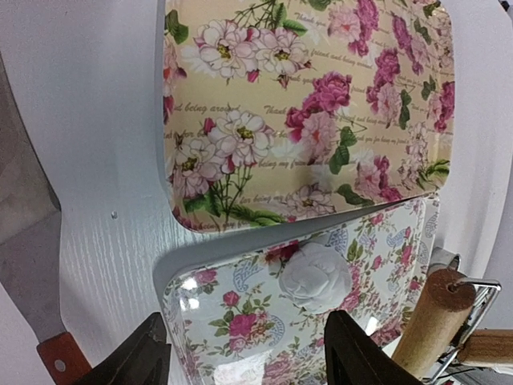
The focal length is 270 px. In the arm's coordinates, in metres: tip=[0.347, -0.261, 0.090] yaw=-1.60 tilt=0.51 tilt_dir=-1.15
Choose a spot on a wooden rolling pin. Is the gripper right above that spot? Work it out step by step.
Wooden rolling pin: pixel (444, 306)
Spot straight below the gripper: (189, 242)
Error right in the picture ≈ 0.079 m
Error up in the picture ≈ -0.003 m
Picture right, in the arm's axes = (cos(yaw), sin(yaw)) = (cos(-1.60), sin(-1.60)) = (-0.029, -1.000)
Picture up, in the arm's axes = (-sin(yaw), cos(yaw)) = (1.000, -0.029)
Move = error right · picture right + error up · picture up = 0.079 · (-0.029, -1.000) + (-0.003) · (1.000, -0.029) = (-0.005, -0.079) m
Goal = tip + move = (0.347, -0.261) + (-0.005, -0.079) = (0.342, -0.340) m
Distance to move = √((-0.005)² + (-0.079)²) = 0.079 m
Lined up (within 0.02 m)? 0.079 ≥ 0.02, so no
